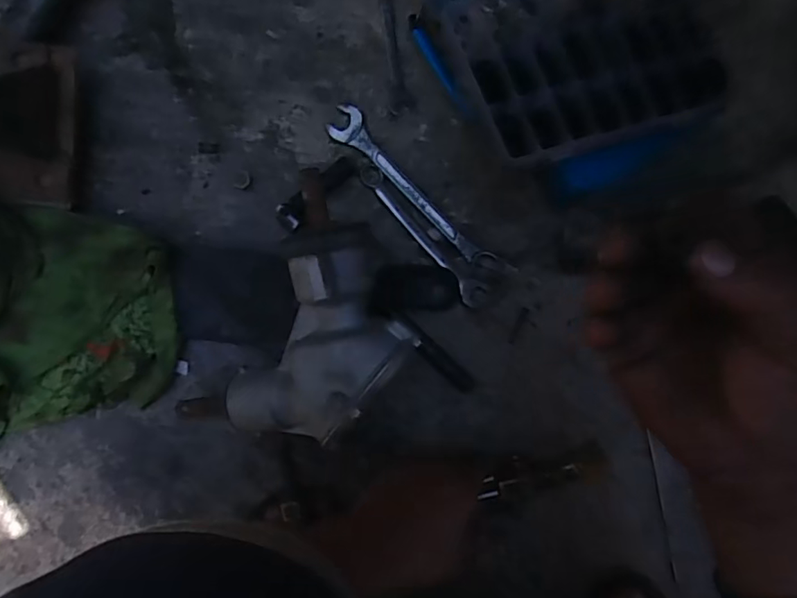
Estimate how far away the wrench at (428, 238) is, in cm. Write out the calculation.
Opposite edges: (368, 162), (487, 305)
Actual size parallel to the image plane ≈ 16.8 cm
Size in the image = √((487 - 368)² + (305 - 162)²) = 186 px
Focal length ≈ 550 px
Depth = focal length · actual size / size in the image = 550 · 16.8 / 186 = 49.7 cm
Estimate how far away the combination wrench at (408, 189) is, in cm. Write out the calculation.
Opposite edges: (338, 105), (496, 262)
Actual size parallel to the image plane ≈ 20.3 cm
Size in the image = √((496 - 338)² + (262 - 105)²) = 223 px
Depth = focal length · actual size / size in the image = 550 · 20.3 / 223 = 50.1 cm
